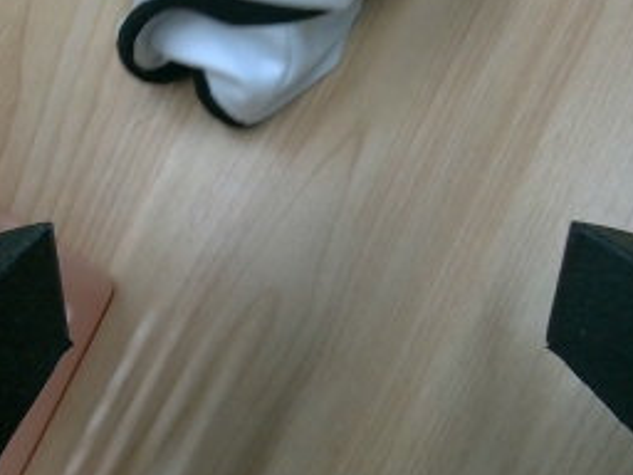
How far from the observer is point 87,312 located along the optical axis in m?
0.139

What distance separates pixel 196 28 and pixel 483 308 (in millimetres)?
99

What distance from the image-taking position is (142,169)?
0.158 meters

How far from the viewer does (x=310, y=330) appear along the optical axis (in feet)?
0.455

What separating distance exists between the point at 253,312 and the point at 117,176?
6.1cm

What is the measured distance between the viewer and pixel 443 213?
140 millimetres

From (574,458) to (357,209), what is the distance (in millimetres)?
75

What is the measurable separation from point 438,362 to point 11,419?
0.309 feet

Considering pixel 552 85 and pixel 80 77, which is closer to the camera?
pixel 552 85

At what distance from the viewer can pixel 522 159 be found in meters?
0.139

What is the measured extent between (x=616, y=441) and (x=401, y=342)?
49 mm

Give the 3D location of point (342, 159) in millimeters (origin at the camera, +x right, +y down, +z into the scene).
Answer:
(7, -21, 147)

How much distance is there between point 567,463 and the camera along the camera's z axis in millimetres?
123

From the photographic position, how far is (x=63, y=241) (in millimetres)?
157

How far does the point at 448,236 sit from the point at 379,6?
6.9 cm

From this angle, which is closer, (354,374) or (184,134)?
(354,374)

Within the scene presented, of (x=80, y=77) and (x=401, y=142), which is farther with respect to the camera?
(x=80, y=77)

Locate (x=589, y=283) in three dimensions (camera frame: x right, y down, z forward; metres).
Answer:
(0.041, 0.007, 0.085)

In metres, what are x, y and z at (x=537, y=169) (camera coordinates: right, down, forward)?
(0.054, -0.017, 0.138)

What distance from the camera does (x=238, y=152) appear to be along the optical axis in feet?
0.503

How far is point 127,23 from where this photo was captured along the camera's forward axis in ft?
0.441
